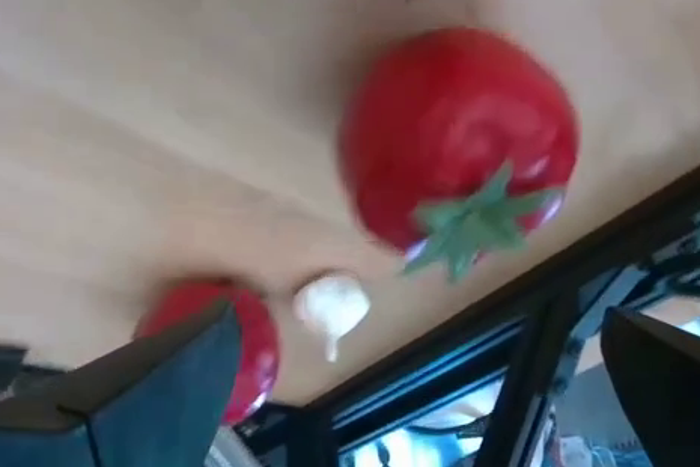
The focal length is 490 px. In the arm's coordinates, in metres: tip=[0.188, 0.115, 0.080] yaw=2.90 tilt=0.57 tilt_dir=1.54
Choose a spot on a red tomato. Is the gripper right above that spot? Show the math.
Red tomato: at (188, 296)
Spot straight below the gripper: (406, 213)
Error right in the picture ~ -0.090 m
Error up in the picture ~ -0.092 m
Picture right, in the arm's axes = (cos(yaw), sin(yaw)) = (cos(2.90), sin(2.90)) = (-0.971, 0.239)
Picture up, in the arm's axes = (-sin(yaw), cos(yaw)) = (-0.239, -0.971)
Move = error right * picture right + error up * picture up = -0.090 * (-0.971, 0.239) + (-0.092) * (-0.239, -0.971) = (0.109, 0.068) m
Goal = tip + move = (0.188, 0.115) + (0.109, 0.068) = (0.297, 0.183) m
Length of the move = sqrt(0.109**2 + 0.068**2) = 0.128 m
Lined up (within 0.02 m)? 0.128 >= 0.02, so no
